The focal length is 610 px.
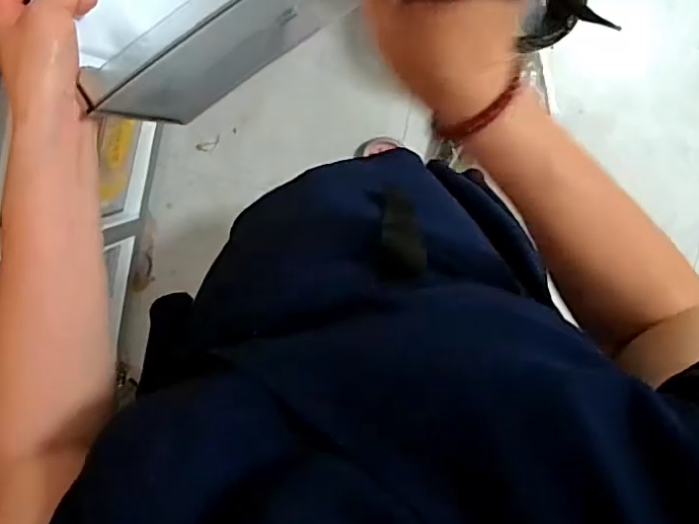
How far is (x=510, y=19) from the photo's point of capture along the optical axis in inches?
11.83

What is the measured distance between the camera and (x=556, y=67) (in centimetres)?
130.1

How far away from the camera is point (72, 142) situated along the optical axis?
31.5 centimetres

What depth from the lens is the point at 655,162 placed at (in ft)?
4.527

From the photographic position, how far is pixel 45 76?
0.295 m

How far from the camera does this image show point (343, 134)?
62.05 inches

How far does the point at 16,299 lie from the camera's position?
310mm

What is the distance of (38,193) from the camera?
0.306 metres
